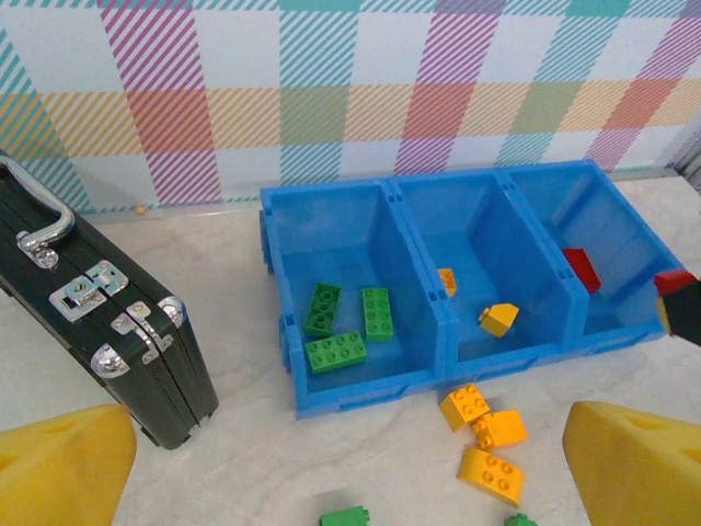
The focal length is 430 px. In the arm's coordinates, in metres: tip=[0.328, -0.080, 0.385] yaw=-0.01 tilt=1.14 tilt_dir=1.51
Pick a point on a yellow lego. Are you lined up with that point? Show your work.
Yellow lego: pixel (485, 471)
Spot straight below the gripper: below the picture
Offset right in the picture: about 0.181 m
Offset up in the picture: about 0.077 m
Picture right, in the arm's axes = (cos(yaw), sin(yaw)) = (cos(-0.01), sin(-0.01)) = (1.000, -0.010)
Picture up, in the arm's axes = (-sin(yaw), cos(yaw)) = (0.010, 1.000)
Move = offset right * picture right + offset up * picture up = 0.181 * (1.000, -0.010) + 0.077 * (0.010, 1.000) = (0.182, 0.075) m
Goal = tip + move = (0.328, -0.080) + (0.182, 0.075) = (0.510, -0.005) m
Distance to move = sqrt(0.182^2 + 0.075^2) = 0.197 m
Lined up (within 0.02 m)? 0.197 >= 0.02, so no
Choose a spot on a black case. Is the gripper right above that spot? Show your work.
Black case: pixel (123, 326)
Spot straight below the gripper: below the picture
Offset right in the picture: about -0.118 m
Offset up in the picture: about 0.104 m
Picture right, in the arm's axes = (cos(yaw), sin(yaw)) = (cos(-0.01), sin(-0.01)) = (1.000, -0.010)
Picture up, in the arm's axes = (-sin(yaw), cos(yaw)) = (0.010, 1.000)
Move = offset right * picture right + offset up * picture up = -0.118 * (1.000, -0.010) + 0.104 * (0.010, 1.000) = (-0.117, 0.105) m
Goal = tip + move = (0.328, -0.080) + (-0.117, 0.105) = (0.211, 0.025) m
Distance to move = sqrt((-0.117)^2 + 0.105^2) = 0.157 m
Lined up (within 0.02 m)? 0.157 >= 0.02, so no
